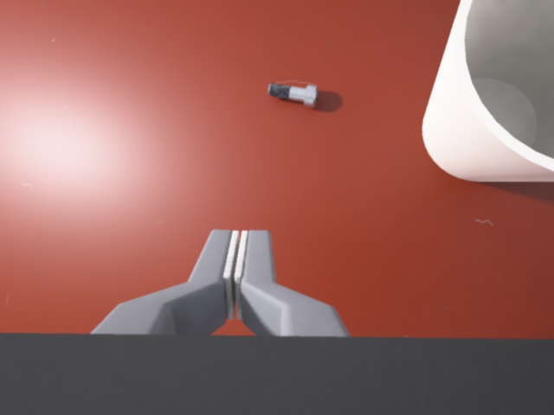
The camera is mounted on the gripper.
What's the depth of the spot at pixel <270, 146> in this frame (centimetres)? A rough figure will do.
about 21 cm
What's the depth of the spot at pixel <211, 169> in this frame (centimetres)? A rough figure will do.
about 21 cm
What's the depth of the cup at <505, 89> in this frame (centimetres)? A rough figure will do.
about 18 cm
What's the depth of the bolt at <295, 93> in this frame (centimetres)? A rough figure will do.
about 20 cm
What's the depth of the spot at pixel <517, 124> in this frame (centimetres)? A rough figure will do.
about 18 cm
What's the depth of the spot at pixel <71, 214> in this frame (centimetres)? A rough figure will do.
about 23 cm
